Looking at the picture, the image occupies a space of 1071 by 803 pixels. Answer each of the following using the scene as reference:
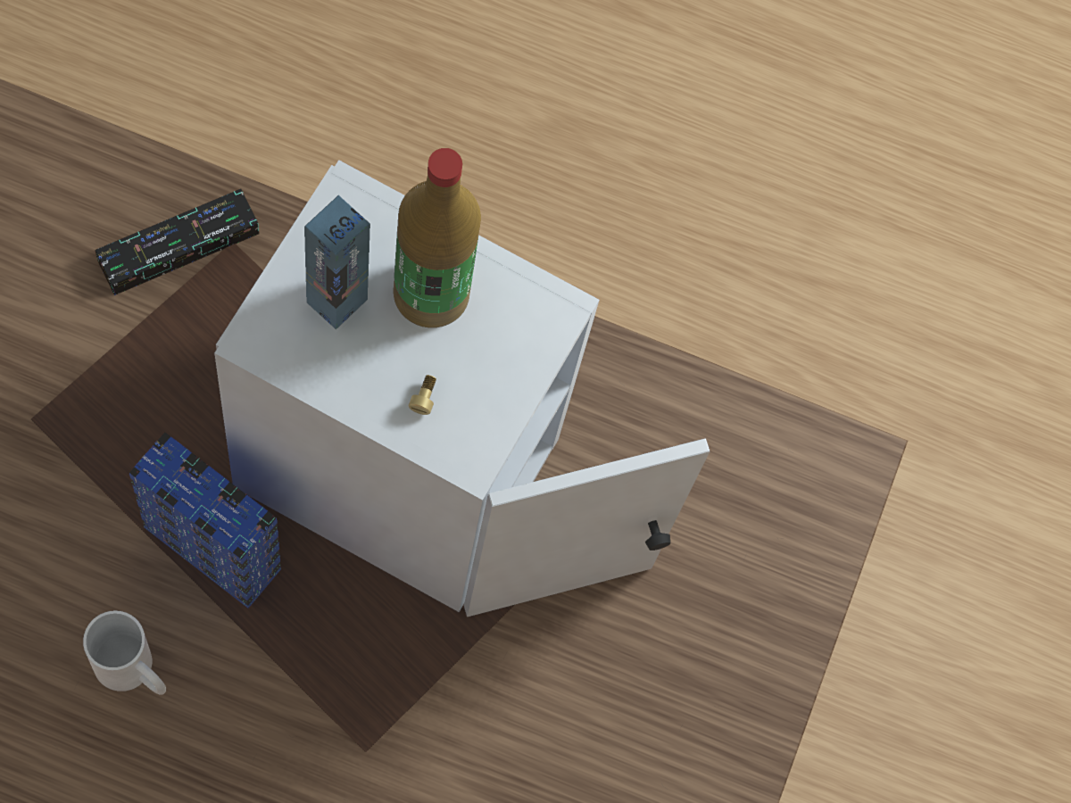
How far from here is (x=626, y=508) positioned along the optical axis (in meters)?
2.385

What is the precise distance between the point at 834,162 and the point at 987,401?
0.463 m

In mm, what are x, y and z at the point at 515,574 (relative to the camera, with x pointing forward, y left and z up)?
(2518, 22, -188)

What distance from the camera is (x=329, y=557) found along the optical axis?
104.74 inches

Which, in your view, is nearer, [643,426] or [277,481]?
[277,481]

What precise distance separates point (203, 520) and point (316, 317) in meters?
0.298

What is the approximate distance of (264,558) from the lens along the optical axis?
8.305ft

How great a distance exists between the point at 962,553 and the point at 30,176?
1.569 metres

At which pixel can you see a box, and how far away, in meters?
(177,242), 2.736 meters

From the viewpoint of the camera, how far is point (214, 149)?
368.6 centimetres

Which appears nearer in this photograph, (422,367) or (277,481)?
(422,367)

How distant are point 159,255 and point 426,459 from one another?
2.088 feet

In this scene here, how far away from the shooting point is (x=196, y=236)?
8.991 feet

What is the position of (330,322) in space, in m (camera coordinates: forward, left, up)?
(2.271, 0.201, 0.077)

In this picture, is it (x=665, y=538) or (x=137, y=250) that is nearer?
(x=665, y=538)

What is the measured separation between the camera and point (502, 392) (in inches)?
89.35

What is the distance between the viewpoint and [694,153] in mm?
3753

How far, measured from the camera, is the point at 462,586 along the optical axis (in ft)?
8.353
